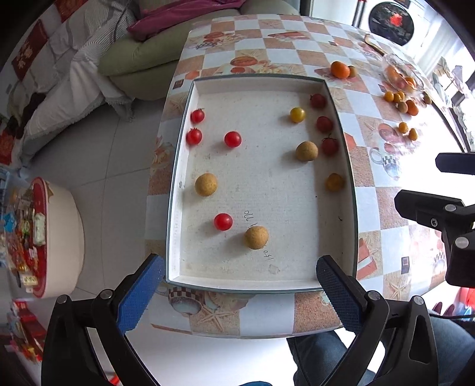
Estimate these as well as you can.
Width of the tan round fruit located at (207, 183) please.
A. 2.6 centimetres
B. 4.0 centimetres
A
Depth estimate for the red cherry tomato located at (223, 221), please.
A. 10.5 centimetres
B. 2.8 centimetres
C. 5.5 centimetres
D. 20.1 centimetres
D
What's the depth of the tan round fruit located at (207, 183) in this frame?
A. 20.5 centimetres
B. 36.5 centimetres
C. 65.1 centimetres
A
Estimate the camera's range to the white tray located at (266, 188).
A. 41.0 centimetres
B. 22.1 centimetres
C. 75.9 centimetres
B
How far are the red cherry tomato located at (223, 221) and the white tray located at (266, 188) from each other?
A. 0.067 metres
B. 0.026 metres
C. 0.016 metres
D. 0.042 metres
A
